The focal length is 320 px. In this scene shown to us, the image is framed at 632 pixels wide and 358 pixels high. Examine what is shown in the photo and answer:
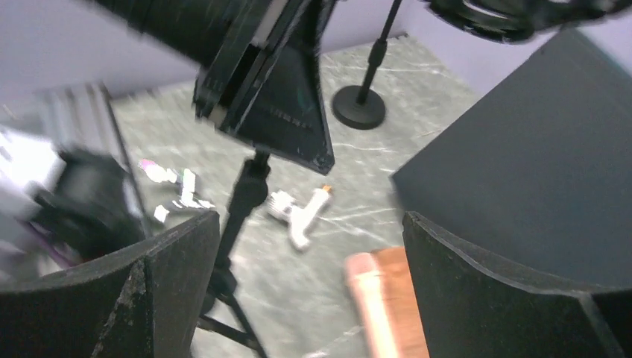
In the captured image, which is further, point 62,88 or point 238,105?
point 62,88

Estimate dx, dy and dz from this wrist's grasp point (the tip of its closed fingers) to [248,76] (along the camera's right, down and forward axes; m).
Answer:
(-0.031, -0.070, 0.014)

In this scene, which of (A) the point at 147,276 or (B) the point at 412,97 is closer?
(A) the point at 147,276

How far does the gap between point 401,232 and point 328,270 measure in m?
0.133

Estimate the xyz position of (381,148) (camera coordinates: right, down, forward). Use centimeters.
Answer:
(11.0, -5.4, 59.3)

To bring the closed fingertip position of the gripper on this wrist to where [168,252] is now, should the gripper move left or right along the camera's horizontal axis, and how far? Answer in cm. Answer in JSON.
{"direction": "left", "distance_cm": 4.2}

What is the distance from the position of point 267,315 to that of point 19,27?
523mm

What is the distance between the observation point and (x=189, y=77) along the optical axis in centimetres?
64.7

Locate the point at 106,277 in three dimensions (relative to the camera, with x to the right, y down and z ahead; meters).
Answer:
(-0.050, 0.023, 0.074)

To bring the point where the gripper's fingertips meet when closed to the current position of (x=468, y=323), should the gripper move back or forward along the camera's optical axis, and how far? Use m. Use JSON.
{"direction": "back", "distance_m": 0.068}

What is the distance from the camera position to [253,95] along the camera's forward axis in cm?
16.8

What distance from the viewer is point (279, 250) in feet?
1.488

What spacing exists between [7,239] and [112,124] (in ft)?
0.699

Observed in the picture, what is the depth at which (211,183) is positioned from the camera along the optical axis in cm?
49.6

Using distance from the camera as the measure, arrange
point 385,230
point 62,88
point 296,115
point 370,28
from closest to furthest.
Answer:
point 296,115 < point 385,230 < point 62,88 < point 370,28

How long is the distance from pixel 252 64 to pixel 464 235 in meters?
0.352

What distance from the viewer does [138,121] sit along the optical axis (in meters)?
0.538

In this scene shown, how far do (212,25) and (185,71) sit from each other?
54.9cm

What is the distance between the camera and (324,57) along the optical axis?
71.8cm

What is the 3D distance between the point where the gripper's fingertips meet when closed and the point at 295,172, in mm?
385

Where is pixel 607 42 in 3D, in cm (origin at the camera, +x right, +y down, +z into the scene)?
(46.0, -21.7, 51.5)

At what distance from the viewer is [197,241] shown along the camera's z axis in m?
0.123

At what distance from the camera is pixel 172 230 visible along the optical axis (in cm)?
11.6

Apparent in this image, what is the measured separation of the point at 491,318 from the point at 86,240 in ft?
1.233

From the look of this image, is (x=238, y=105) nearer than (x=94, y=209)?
Yes

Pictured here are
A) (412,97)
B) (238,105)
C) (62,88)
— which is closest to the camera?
(238,105)

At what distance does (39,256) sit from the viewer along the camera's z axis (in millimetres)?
391
